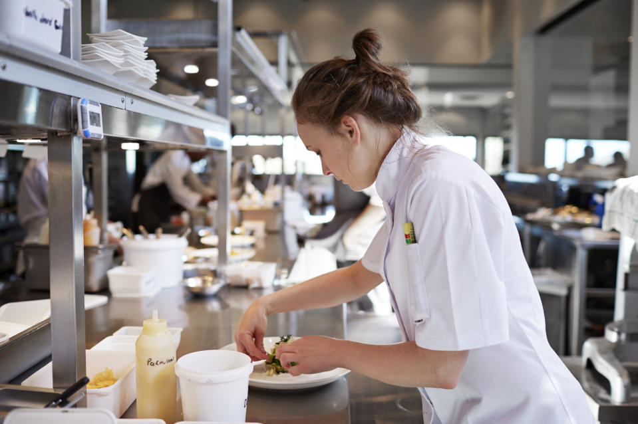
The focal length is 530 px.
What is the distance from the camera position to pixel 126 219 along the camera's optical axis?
6660 millimetres

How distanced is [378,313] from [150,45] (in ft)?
4.97

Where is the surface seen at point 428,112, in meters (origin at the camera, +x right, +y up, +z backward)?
(0.25, 0.23, -1.21)

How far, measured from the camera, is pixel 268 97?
4.35 meters

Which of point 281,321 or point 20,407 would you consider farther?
point 281,321

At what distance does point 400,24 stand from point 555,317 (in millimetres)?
5789

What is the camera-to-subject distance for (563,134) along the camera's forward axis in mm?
6781

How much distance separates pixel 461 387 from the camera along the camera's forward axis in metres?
1.05

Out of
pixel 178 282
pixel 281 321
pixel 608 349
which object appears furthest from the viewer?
pixel 608 349

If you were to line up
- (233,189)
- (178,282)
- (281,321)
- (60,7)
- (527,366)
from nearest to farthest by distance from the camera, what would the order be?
(60,7), (527,366), (281,321), (178,282), (233,189)

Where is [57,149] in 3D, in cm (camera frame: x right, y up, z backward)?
(-43, 10, -88)

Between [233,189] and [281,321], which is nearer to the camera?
[281,321]

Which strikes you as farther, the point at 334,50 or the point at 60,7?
the point at 334,50

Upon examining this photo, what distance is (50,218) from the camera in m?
0.88

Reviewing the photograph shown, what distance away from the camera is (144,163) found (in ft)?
25.3

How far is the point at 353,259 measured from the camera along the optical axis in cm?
329

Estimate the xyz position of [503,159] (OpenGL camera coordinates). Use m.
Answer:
(3.54, 1.00, -10.16)

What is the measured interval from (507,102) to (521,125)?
423 cm

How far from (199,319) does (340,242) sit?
5.60ft

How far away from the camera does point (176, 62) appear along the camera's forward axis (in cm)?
226

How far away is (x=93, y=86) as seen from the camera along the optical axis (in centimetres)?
93

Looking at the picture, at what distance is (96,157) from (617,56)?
4950 mm

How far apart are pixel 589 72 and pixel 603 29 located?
1.61ft
